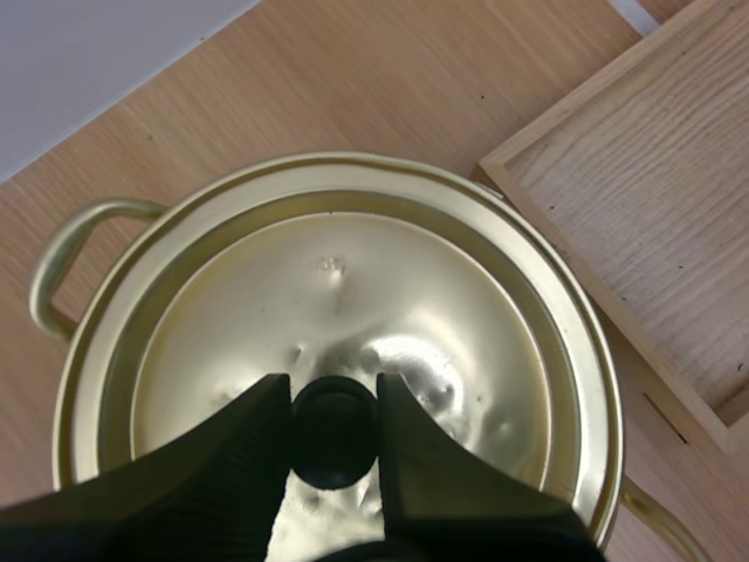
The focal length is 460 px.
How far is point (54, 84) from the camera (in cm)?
24.2
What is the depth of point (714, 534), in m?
0.203
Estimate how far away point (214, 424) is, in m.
0.091
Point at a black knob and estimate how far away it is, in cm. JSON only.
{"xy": [334, 434], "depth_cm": 11.6}
